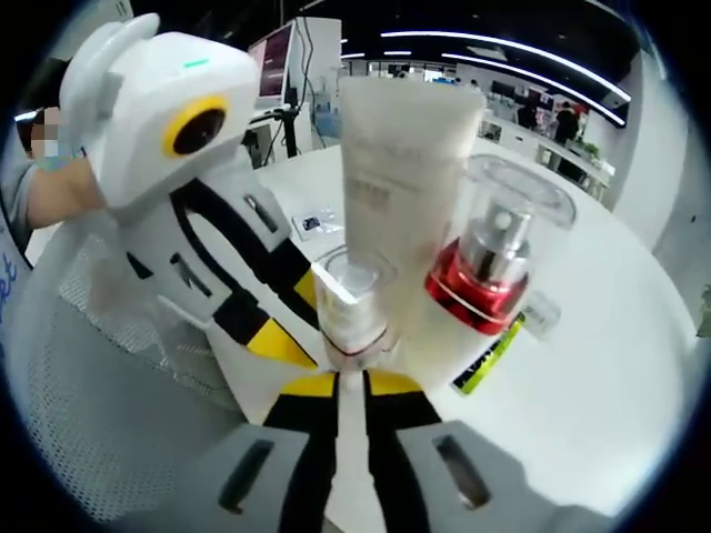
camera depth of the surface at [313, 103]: 327.4 centimetres
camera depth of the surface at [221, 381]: 16.1 centimetres
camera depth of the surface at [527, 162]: 65.5 centimetres
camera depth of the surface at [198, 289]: 9.1 centimetres
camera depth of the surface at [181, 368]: 16.3 centimetres
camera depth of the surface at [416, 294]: 9.6 centimetres
